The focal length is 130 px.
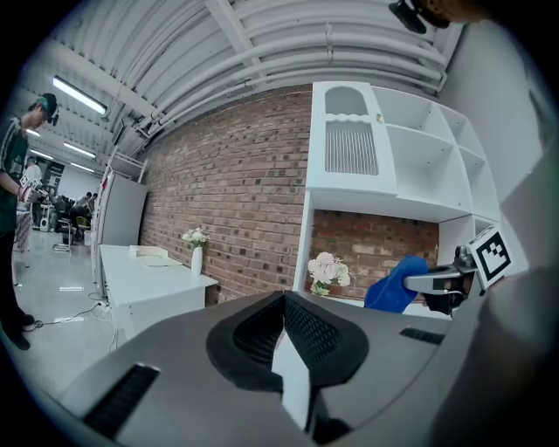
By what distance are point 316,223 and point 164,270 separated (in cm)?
105.7

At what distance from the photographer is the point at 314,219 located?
2.331ft

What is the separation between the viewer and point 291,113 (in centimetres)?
86.0

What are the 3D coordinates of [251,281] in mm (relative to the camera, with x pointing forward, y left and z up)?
(763, 184, -344)

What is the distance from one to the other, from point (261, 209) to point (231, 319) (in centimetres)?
76.6

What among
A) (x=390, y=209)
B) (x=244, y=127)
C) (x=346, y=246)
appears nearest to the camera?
(x=390, y=209)

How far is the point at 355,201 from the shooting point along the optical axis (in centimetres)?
45.8

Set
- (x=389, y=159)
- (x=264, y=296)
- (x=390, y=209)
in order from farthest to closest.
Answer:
(x=390, y=209) > (x=389, y=159) > (x=264, y=296)

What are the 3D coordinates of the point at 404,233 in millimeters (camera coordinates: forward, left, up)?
(562, -658, -44)

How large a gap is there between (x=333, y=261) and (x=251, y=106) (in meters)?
1.457

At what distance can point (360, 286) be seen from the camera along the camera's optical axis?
1.963ft

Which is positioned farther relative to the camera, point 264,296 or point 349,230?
point 349,230

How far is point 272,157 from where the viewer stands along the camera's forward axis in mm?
842

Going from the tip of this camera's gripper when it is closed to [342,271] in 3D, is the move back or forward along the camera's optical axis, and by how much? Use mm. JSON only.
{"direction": "forward", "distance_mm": 309}

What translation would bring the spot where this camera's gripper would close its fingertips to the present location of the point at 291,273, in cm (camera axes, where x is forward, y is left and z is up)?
(60.0, -4.2, -21.6)

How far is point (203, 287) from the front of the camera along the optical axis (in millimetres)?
696

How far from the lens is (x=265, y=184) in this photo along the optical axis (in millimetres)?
826

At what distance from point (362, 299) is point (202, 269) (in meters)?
1.068

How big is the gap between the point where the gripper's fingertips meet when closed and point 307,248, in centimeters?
40.0

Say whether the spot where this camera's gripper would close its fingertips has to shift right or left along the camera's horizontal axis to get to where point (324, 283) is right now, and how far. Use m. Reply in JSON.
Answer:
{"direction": "right", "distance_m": 0.133}

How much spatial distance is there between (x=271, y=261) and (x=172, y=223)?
1.064 metres

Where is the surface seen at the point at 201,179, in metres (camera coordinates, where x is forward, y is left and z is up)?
(1.013, 0.702, 0.400)

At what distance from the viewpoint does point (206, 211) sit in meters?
0.938

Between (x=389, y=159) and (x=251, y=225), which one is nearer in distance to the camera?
(x=389, y=159)

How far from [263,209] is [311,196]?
0.412 metres

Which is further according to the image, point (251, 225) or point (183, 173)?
point (183, 173)

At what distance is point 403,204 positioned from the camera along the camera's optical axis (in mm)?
382
